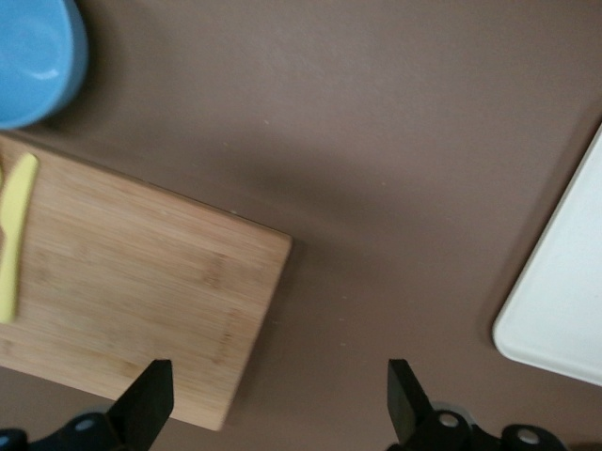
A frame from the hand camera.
how far to strafe and how far to raise or lower to aim at the wooden cutting board at [138, 274] Left 14.7 centimetres, then up 0.3 centimetres.
would 40 centimetres of forward travel leave the gripper short of the wooden cutting board at [138, 274] No.
